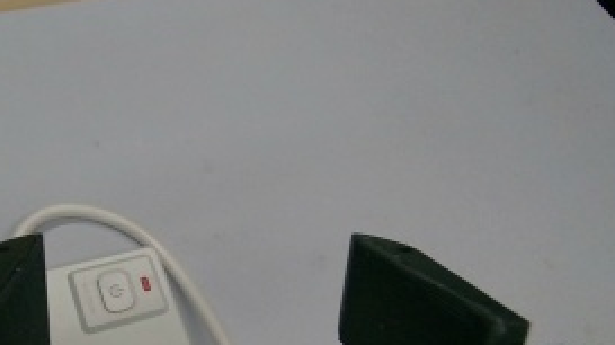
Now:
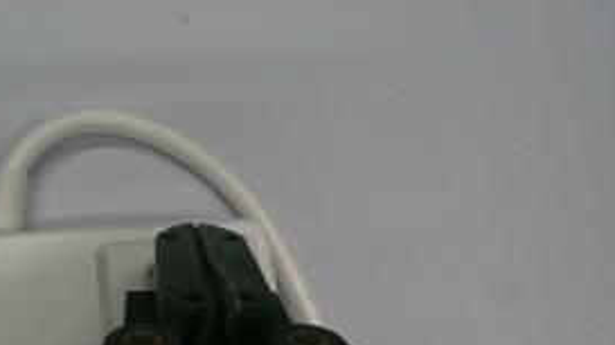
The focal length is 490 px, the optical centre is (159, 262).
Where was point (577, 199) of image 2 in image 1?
[354, 202]
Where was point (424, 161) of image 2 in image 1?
[255, 197]
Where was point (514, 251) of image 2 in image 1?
[319, 239]
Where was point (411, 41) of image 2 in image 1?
[236, 130]
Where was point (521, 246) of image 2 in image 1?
[323, 236]
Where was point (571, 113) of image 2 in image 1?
[342, 153]
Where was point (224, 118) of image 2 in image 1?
[130, 196]
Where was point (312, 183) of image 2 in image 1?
[188, 223]
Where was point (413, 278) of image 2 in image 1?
[258, 265]
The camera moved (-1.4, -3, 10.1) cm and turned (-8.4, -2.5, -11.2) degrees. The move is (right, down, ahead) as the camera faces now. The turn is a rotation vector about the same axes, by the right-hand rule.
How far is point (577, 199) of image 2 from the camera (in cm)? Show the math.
Match in image 1: (354, 202)
Lens distortion: small
Without the rotation = (354, 202) rotated by (8.4, 2.5, 11.2) degrees = (400, 169)
Disparity in x = 400 - 577 = -177 px
Pixels from centre = 400 - 159 = 241 px
Depth = (focal length × move right - pixels from centre × move ahead) / disparity = (490 × (-1.4) - 241 × 10.1) / (-177) = (-686 - 2434.1) / (-177) = -3120.1 / (-177) = 17.6 cm
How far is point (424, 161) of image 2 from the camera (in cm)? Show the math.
Match in image 1: (255, 197)
Lens distortion: small
Without the rotation = (255, 197) rotated by (8.4, 2.5, 11.2) degrees = (299, 144)
Disparity in x = 299 - 424 = -125 px
Pixels from centre = 299 - 159 = 140 px
Depth = (focal length × move right - pixels from centre × move ahead) / disparity = (490 × (-1.4) - 140 × 10.1) / (-125) = (-686 - 1414) / (-125) = -2100 / (-125) = 16.8 cm
